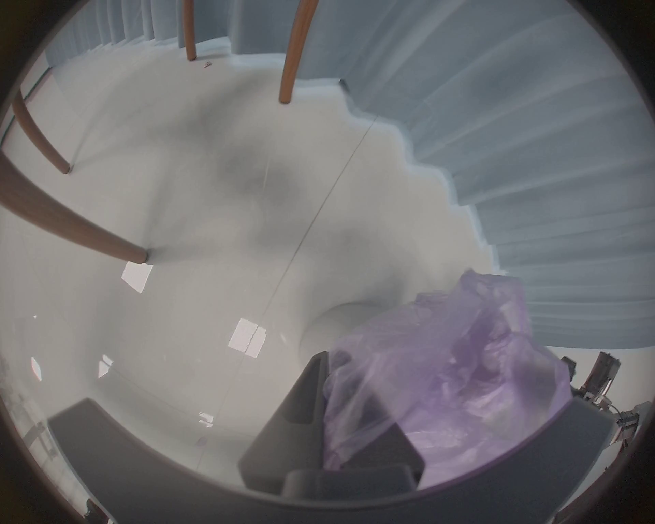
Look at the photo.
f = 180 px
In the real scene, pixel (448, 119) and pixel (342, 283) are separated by 44.3 cm, point to point.
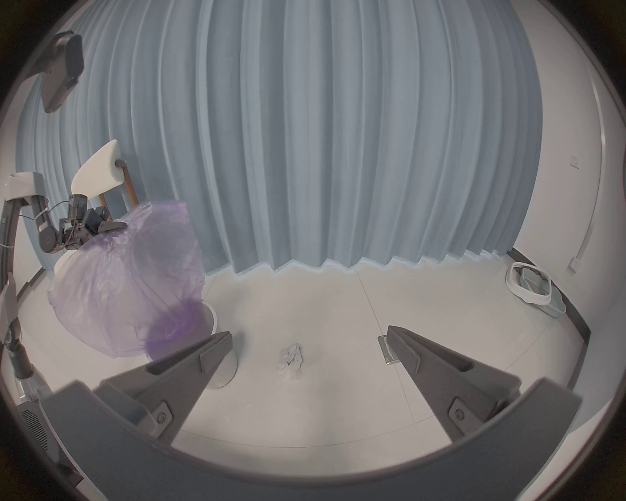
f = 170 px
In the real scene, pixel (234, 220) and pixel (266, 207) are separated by 17.4 cm, point to point.
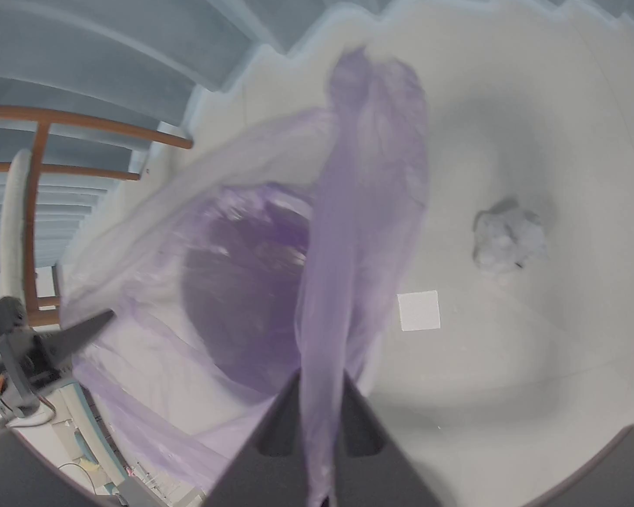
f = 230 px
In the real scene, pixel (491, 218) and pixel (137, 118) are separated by 88.6 cm, point to point.
